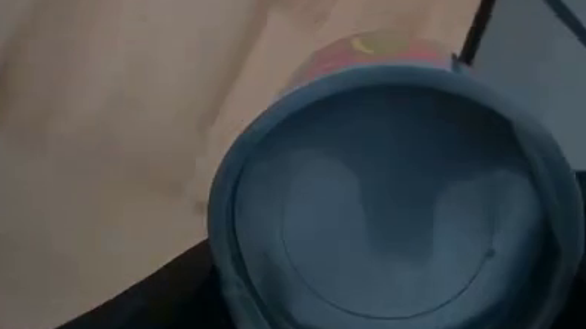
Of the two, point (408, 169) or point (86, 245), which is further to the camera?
point (86, 245)

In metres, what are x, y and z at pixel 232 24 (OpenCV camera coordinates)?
(-0.047, -0.110, 0.385)

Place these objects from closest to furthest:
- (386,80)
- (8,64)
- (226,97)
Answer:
(386,80) → (8,64) → (226,97)

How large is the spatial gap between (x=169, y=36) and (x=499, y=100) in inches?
12.92

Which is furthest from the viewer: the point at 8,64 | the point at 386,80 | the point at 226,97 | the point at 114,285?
the point at 226,97

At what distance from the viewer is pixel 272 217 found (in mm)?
89

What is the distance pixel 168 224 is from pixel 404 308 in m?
0.30

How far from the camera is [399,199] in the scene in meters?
0.09

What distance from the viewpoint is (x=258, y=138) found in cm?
8.2

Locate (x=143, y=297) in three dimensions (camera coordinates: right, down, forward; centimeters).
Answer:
(-2.1, 1.9, 7.1)

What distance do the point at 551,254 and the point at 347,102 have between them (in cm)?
4.4

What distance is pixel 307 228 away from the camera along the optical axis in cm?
9.0

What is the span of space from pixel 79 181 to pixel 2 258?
0.07 m

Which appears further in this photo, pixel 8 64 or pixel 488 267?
pixel 8 64

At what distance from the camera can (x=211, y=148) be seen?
0.38m

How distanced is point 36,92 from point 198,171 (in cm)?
11.8

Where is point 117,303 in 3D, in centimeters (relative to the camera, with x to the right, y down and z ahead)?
(-2.4, 1.9, 6.9)

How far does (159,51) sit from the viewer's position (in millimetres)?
361

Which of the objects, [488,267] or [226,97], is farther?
[226,97]

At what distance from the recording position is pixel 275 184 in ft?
0.29

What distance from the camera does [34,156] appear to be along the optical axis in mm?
329

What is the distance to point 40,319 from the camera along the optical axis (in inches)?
13.13
